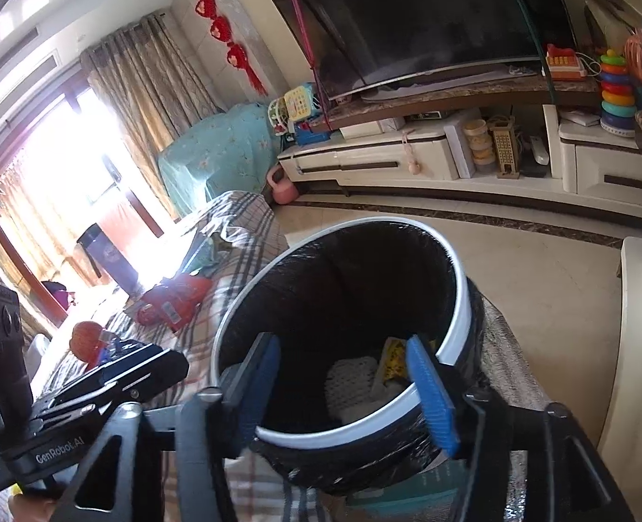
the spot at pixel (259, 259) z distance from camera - 16.0 in.
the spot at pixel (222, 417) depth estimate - 2.7 in.
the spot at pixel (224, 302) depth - 12.4 in.
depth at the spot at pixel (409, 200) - 48.0 in.
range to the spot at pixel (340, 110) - 49.5 in.
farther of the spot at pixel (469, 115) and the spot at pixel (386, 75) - The spot at pixel (386, 75).
